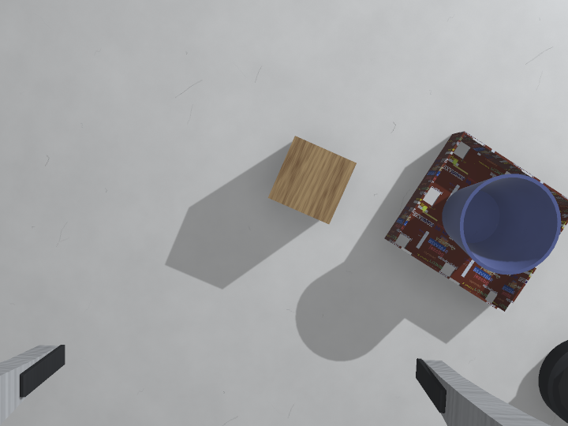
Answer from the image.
From the look of it, the block at pixel x=312, y=180 is 39.9 centimeters from the camera.
The cup at pixel x=504, y=222 lies at roughly 44.7 centimeters from the camera.
Along the camera's viewing axis, the tray at pixel x=431, y=229 is 46.0 centimeters out.
Comparing the spot at x=566, y=32 and the spot at x=480, y=184, the smaller distance from the camera belongs to the spot at x=480, y=184.
The range from the camera to the spot at x=334, y=257 is 46.5 centimeters.
In camera coordinates, the spot at x=415, y=424 has a depth of 48.0 centimeters.
Relative to the camera, the spot at x=422, y=116 sits at a depth of 45.4 centimeters.
